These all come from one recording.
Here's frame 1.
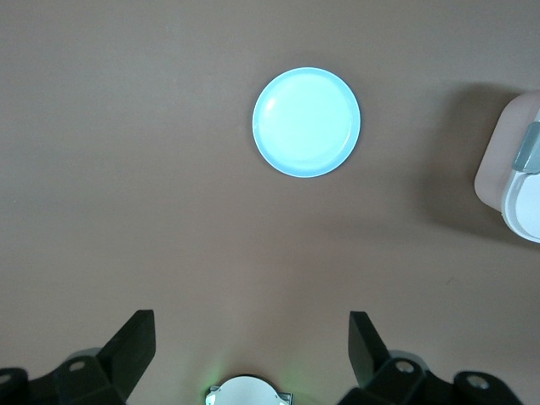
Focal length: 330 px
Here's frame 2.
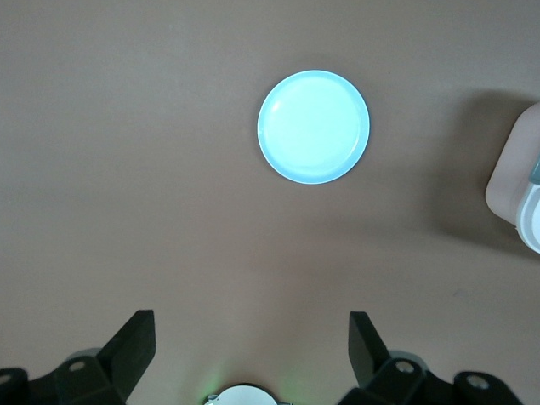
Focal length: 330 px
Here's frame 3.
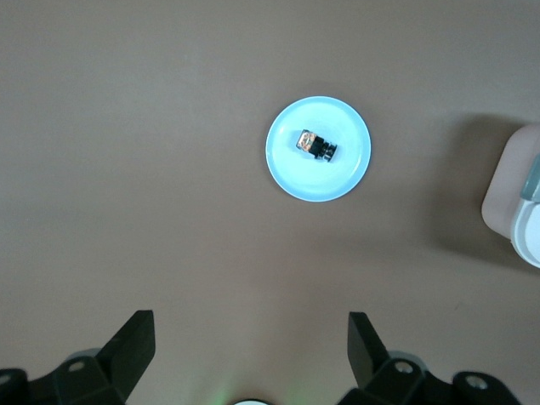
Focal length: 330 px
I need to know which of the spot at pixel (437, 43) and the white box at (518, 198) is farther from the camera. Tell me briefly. the spot at pixel (437, 43)
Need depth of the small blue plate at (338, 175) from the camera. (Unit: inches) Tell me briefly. Approximately 23.9 inches.
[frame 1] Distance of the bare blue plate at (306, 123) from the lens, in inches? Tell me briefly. 22.9 inches or so.
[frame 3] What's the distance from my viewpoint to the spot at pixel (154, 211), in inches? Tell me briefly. Roughly 25.7 inches.
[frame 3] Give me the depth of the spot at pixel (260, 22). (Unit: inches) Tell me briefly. About 22.7 inches from the camera.
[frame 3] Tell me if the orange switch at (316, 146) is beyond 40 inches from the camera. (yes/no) no
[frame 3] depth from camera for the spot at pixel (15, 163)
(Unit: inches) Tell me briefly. 25.9 inches or so.
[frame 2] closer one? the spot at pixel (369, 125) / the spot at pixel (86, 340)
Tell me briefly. The spot at pixel (369, 125) is closer.
